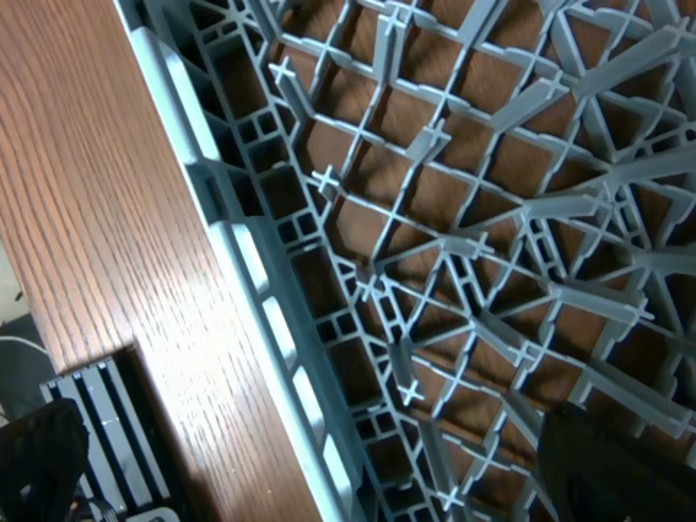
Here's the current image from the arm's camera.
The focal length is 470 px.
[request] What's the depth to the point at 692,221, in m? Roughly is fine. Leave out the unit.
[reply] 0.29
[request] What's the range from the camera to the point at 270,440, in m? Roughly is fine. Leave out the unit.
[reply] 0.32
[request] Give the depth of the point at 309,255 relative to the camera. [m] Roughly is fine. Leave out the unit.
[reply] 0.30
